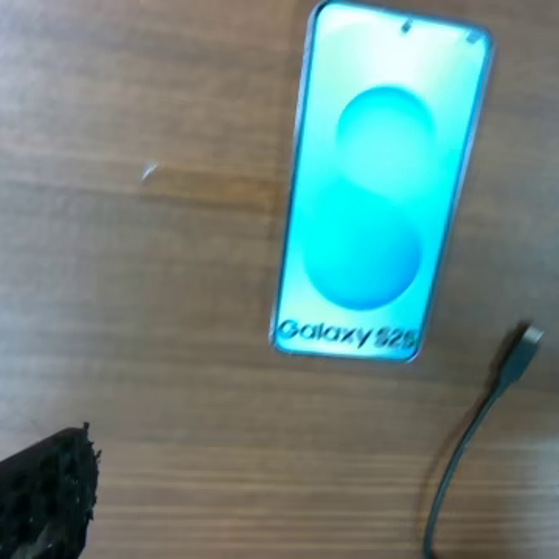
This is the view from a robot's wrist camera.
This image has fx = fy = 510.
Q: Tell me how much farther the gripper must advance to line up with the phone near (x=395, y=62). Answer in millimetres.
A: 138 mm
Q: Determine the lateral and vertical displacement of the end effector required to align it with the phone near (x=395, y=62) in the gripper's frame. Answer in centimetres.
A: 2.2 cm right, then 6.3 cm up
